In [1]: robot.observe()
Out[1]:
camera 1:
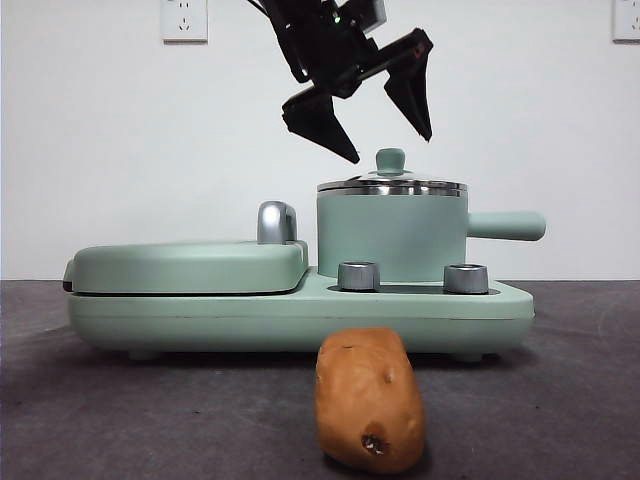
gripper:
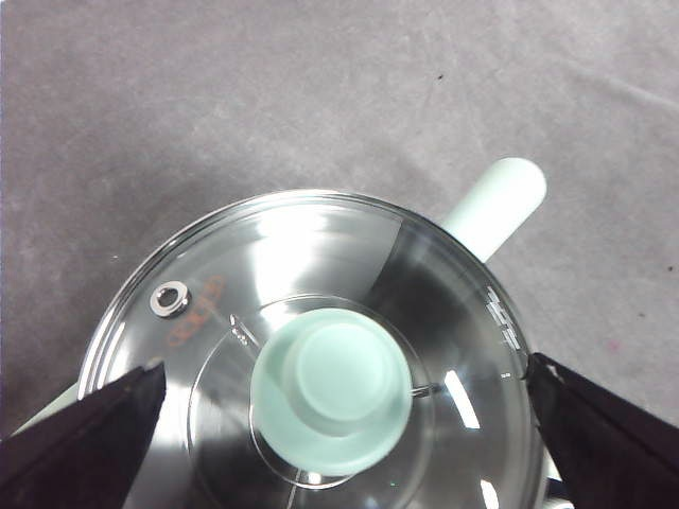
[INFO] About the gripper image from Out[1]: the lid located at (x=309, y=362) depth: 12.6 cm.
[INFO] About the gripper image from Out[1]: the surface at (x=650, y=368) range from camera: 34.3 cm.
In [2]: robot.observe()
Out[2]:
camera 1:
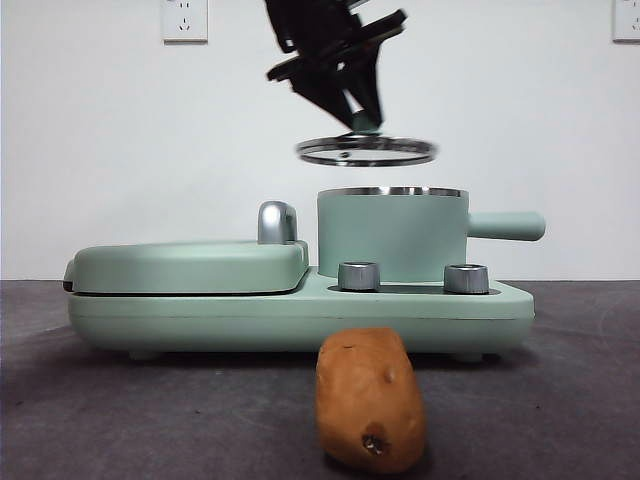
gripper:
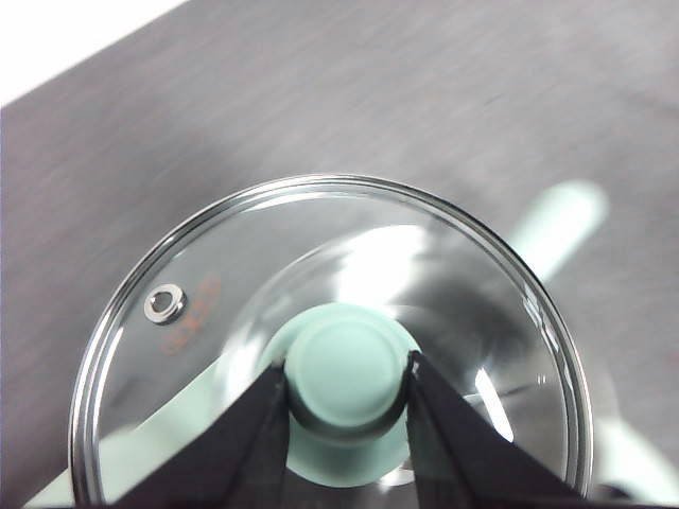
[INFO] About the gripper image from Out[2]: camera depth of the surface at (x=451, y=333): 17.7 cm.
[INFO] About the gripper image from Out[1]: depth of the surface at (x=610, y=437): 8.8 cm.
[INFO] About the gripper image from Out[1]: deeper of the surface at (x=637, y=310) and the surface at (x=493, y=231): The surface at (x=637, y=310).
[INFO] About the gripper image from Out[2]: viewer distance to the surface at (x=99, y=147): 40.1 cm.
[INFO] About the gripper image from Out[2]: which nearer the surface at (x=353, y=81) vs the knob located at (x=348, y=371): The knob located at (x=348, y=371).
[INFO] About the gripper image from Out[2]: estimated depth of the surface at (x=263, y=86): 43.6 cm.
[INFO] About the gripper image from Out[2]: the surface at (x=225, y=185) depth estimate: 39.3 cm.
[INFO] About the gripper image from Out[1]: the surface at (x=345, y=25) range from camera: 43.4 cm.
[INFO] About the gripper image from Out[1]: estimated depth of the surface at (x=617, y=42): 47.6 cm.
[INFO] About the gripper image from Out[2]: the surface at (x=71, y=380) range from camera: 32.5 cm.
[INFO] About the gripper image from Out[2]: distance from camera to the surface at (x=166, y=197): 38.5 cm.
